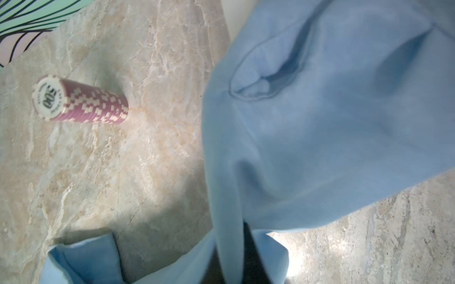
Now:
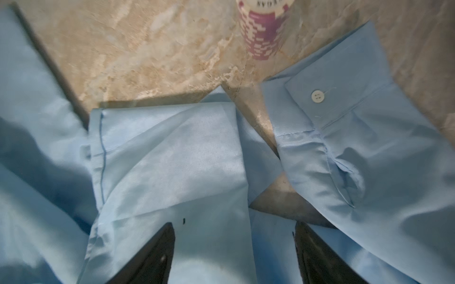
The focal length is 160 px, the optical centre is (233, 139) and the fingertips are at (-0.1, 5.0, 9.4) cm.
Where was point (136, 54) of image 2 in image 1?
[49, 169]
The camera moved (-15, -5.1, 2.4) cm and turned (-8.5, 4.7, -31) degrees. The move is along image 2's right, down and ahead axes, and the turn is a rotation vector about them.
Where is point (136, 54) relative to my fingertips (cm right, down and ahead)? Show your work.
In image 1: (49, 169)
Lens distortion: small
With the camera's turn undone = (49, 169) rotated by (8.5, -4.7, 31) degrees = (28, 32)
Parallax in x = 28 - 136 = -108 px
Pixels from centre = 28 - 233 = -205 px
Depth = (focal length × move right - pixels from centre × move ahead) / parallax = (160 × (-15) - (-205) × 2.4) / (-108) = (-2400 - (-492)) / (-108) = -1908 / (-108) = 17.7 cm
Right of the camera ≈ -10.8 cm
Down from the camera ≈ -8.9 cm
From the fingertips = (right, down, depth) - fingertips = (-10.8, -8.9, 17.7) - (-0.1, 5.0, 9.4) = (-10.7, -13.9, 8.3) cm
Between the fingers? no
